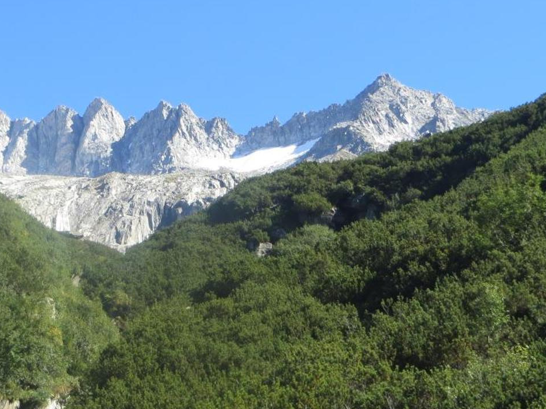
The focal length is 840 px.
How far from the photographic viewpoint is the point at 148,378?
42250 millimetres

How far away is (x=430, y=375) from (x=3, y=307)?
31476mm

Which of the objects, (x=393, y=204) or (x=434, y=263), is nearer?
(x=434, y=263)

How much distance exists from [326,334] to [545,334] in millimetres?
10650

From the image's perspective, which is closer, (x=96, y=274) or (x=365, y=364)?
(x=365, y=364)

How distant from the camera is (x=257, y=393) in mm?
36572

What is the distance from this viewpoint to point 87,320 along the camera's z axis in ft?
211

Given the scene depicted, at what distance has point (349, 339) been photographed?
42.0m

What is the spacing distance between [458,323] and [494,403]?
28.7 ft

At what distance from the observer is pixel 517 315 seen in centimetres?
4162

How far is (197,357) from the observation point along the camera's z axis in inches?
1737

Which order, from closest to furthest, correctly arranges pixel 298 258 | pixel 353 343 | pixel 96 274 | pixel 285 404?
1. pixel 285 404
2. pixel 353 343
3. pixel 298 258
4. pixel 96 274

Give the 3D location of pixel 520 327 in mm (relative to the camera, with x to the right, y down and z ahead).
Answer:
(10882, 5469, 39023)

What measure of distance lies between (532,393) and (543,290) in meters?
11.8

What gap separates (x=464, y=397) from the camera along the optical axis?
32.3m

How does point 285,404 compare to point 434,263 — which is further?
point 434,263

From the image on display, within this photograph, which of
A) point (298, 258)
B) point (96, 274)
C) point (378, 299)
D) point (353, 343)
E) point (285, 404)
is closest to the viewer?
point (285, 404)

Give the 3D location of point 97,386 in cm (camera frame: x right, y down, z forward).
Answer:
(-948, 988, 4472)

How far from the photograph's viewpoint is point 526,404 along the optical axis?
30.9m

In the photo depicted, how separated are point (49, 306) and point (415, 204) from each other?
31.7 metres

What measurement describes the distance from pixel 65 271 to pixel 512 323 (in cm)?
4275

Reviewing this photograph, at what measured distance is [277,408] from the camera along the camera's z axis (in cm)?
3372

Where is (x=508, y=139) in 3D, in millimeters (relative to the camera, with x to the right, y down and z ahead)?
(22119, -6118, 83083)
